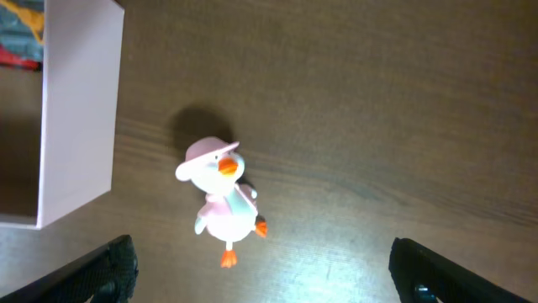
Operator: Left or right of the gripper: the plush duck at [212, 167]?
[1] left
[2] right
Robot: [1] left
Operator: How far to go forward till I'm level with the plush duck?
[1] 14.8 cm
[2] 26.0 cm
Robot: [1] 14.8 cm
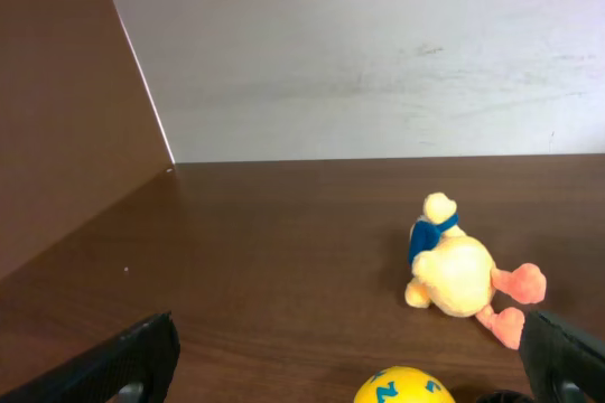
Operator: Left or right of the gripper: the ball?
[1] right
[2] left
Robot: [1] right
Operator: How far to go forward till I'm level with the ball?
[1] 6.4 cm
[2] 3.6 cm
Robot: [1] 6.4 cm
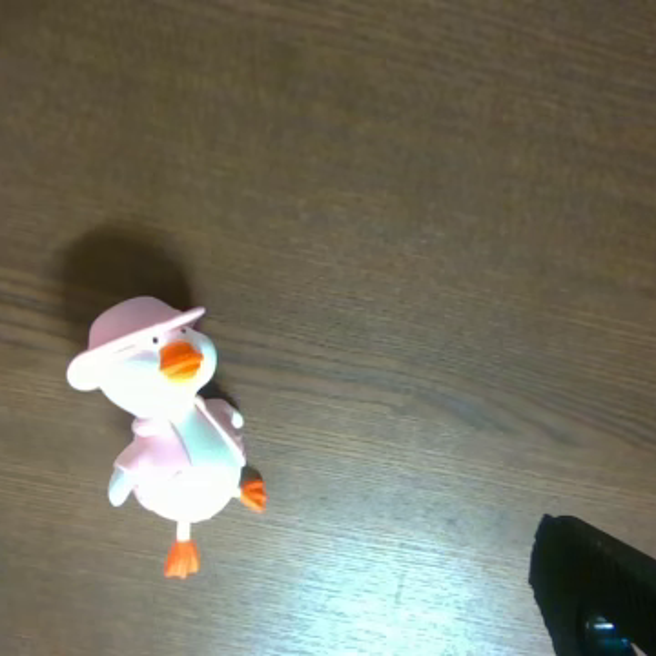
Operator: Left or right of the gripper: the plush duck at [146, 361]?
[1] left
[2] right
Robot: [1] left
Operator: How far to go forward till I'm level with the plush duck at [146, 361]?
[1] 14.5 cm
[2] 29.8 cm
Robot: [1] 14.5 cm
